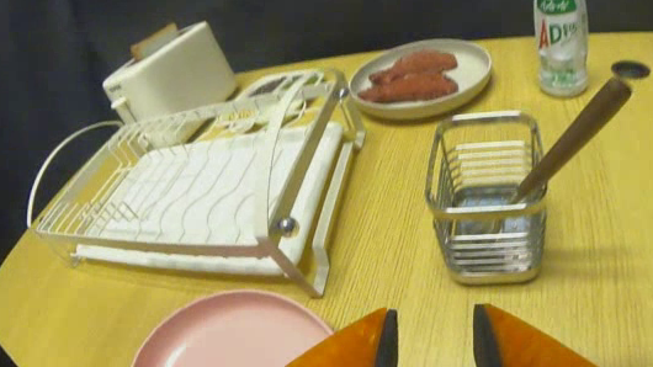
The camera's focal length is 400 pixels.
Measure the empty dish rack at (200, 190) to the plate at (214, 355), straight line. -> Just about 26.3 centimetres.
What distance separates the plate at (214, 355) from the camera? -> About 28.2 centimetres.
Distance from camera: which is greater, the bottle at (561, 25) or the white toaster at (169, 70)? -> The farther one is the white toaster.
